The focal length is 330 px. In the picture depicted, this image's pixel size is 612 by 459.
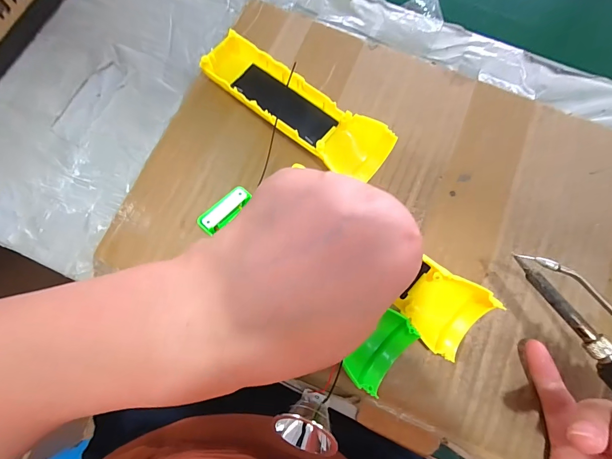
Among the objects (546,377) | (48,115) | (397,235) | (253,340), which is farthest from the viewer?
(48,115)

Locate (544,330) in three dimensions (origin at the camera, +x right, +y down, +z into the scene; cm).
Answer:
(16.8, 7.1, 23.5)

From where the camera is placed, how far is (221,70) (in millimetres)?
271

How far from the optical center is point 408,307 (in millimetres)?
224

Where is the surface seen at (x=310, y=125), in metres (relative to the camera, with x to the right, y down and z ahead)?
(0.004, -0.082, 0.261)

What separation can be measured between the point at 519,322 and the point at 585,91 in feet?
0.702

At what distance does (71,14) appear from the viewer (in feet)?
0.999

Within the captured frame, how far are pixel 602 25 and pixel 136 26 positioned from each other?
92.5 cm

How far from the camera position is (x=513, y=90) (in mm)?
279

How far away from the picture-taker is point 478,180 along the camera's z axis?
0.259m

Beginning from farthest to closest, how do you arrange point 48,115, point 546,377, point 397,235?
1. point 48,115
2. point 546,377
3. point 397,235

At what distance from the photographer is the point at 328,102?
0.839 ft

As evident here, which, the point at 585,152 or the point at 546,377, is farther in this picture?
the point at 585,152

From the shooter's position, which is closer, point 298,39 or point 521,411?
point 521,411

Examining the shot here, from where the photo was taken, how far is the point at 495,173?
26.2 centimetres

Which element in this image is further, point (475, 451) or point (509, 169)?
point (509, 169)

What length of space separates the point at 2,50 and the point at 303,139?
26.6 centimetres

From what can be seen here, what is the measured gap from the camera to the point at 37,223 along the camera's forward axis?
0.839 ft

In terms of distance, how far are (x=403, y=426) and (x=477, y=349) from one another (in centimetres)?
7.3

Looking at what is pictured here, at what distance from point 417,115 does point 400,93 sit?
0.025 meters

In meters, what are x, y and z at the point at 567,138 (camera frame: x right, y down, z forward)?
(0.214, -0.075, 0.273)

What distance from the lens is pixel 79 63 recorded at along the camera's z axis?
29.3cm

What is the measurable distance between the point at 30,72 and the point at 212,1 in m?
0.172
